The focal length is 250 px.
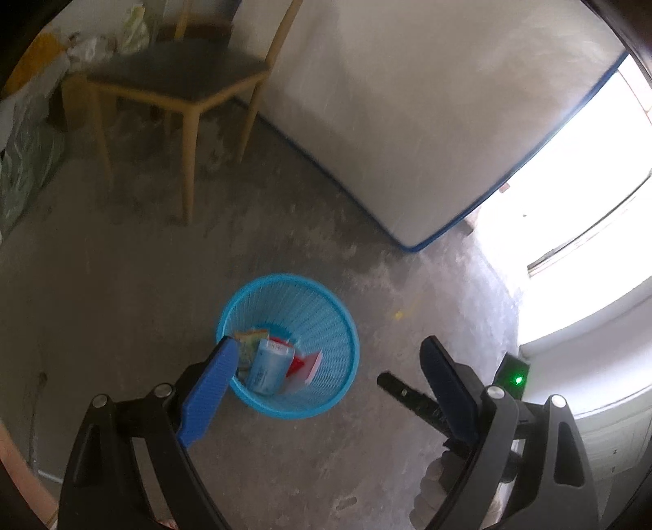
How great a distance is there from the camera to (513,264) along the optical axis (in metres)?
1.56

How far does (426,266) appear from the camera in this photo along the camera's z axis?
101.6 cm

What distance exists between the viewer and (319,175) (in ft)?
3.20

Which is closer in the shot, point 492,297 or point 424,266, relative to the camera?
point 424,266

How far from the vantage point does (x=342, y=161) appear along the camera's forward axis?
91.7cm

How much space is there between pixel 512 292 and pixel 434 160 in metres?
1.21

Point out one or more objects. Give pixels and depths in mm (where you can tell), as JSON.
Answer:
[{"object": "wooden chair", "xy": [179, 82], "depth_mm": 311}, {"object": "yellow-green wrapper", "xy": [251, 341], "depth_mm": 464}, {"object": "blue plastic mesh basket", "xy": [326, 318]}, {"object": "light blue carton", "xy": [269, 367], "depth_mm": 454}, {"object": "small yellow scrap", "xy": [398, 314], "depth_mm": 831}]

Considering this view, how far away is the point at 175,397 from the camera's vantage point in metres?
0.07

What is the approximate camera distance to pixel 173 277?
1.854ft

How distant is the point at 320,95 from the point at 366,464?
1.24 metres

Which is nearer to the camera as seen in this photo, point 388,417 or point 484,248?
point 388,417

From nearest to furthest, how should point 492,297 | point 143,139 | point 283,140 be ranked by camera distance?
point 143,139 → point 283,140 → point 492,297

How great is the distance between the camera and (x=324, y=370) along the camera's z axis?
48.3cm

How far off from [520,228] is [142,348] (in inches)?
123.29

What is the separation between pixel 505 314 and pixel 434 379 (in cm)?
150.3

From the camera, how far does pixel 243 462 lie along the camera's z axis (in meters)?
0.44

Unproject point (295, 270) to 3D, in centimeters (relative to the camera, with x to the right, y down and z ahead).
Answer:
(-9.1, -0.9, 73.1)

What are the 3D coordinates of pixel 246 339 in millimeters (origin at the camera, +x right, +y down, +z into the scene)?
(-156, 128, 461)
